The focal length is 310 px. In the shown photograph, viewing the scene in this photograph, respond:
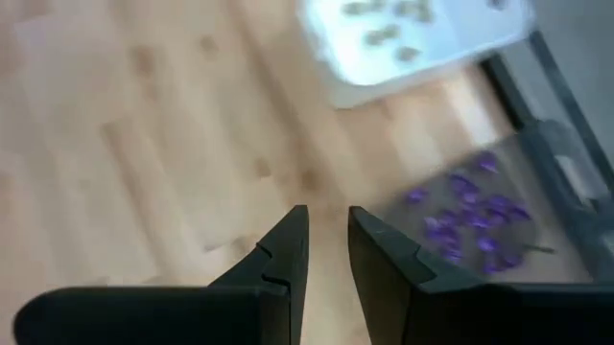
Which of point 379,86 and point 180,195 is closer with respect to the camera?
point 379,86

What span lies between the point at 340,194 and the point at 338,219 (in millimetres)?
26

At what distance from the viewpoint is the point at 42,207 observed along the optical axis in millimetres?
282

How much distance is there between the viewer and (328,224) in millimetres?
311

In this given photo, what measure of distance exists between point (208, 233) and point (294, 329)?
0.805ft

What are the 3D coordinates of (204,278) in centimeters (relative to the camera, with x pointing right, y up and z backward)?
(-9.3, -9.9, -29.0)

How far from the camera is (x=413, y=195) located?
0.33 meters

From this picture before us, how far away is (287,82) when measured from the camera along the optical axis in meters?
0.33

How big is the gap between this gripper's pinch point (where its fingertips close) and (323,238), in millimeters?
205

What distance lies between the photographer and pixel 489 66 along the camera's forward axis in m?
0.36

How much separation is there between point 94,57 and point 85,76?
0.02m

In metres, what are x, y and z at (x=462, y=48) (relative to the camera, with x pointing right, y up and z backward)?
(0.178, 0.139, -0.349)

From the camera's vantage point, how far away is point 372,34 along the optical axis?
13.50 inches

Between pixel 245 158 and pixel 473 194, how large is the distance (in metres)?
0.24

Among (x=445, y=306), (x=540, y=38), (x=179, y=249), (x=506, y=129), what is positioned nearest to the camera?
(x=445, y=306)

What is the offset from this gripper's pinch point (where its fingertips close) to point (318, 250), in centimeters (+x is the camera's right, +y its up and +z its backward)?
(0.2, -5.9, -19.7)

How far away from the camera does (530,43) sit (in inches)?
15.04

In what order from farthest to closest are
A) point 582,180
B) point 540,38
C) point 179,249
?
point 540,38, point 582,180, point 179,249

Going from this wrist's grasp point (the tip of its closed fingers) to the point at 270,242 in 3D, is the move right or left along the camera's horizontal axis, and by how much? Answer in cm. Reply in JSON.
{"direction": "left", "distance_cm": 1.9}

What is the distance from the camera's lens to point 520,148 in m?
0.35

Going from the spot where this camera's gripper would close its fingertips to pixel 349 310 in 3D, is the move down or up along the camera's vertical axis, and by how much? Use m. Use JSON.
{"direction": "down", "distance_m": 0.115}

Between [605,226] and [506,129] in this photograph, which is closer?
[605,226]

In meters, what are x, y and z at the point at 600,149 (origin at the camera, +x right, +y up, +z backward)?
(0.368, 0.028, -0.386)

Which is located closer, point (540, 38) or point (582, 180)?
point (582, 180)

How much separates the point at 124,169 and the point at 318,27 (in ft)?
0.73

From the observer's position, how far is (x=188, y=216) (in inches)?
11.67

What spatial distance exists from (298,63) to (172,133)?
5.87 inches
